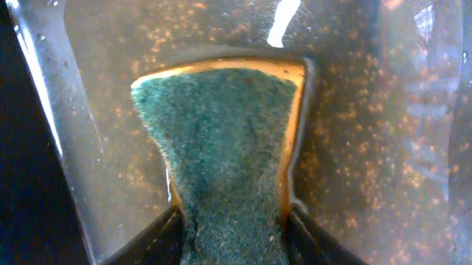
the sponge near (x=214, y=111) offset left or right of the jaws: 6 mm left
Cam-frame fingertip up/down to face the sponge near (x=214, y=111): up
